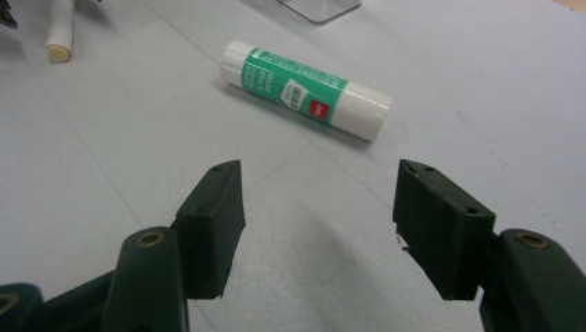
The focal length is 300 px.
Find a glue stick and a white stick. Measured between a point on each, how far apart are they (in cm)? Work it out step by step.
Glue stick: at (336, 100), depth ≈ 15.5 cm
White stick: at (60, 38), depth ≈ 18.8 cm
Offset in the image plane ≈ 17.5 cm
Depth offset = 18.8 − 15.5 = 3.3 cm
Total distance = √(offset in the image plane² + depth offset²) = √(17.5² + 3.3²) = 17.8 cm
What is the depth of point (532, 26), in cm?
25.4
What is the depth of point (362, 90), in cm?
15.6
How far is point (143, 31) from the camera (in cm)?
21.3
